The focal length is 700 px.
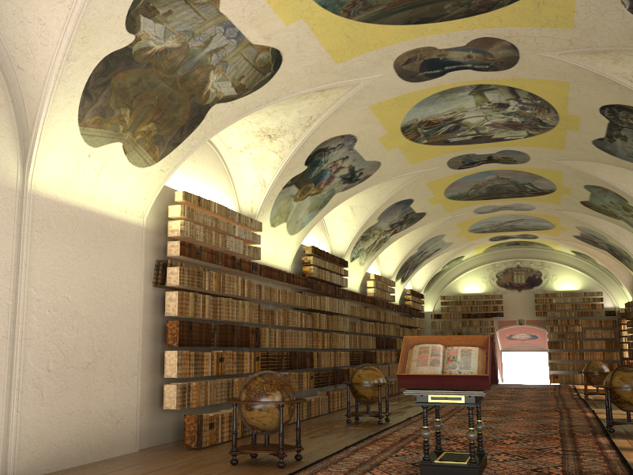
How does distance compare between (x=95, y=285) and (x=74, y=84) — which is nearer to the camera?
(x=74, y=84)

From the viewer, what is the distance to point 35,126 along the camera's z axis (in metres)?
9.84

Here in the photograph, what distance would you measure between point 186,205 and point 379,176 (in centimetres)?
850

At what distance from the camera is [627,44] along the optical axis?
12.1m

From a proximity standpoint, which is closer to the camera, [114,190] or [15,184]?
[15,184]

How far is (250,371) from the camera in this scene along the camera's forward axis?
1582 cm

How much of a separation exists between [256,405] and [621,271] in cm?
3011

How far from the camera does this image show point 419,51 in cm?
1366

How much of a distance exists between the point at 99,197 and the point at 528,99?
9.93 meters

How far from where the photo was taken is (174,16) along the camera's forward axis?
10.2 meters

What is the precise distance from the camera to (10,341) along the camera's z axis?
31.4 feet

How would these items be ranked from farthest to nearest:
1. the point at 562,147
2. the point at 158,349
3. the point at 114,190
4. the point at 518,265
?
the point at 518,265 > the point at 562,147 > the point at 158,349 > the point at 114,190

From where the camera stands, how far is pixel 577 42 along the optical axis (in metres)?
12.7

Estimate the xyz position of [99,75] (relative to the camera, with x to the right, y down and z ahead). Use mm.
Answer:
(-3203, -2388, 10198)

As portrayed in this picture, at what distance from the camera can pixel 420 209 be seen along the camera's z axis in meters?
26.3

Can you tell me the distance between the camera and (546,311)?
38.2 metres

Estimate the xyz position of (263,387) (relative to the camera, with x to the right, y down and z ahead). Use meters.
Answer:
(-0.83, 2.34, 10.91)

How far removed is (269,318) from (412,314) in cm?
1925

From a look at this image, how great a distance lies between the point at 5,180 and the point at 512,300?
33907 millimetres

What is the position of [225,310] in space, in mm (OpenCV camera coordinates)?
(-1926, 1540, 14773)

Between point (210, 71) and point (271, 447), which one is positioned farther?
point (210, 71)

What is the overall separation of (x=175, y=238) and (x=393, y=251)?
19033 mm

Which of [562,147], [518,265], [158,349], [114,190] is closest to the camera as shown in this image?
[114,190]
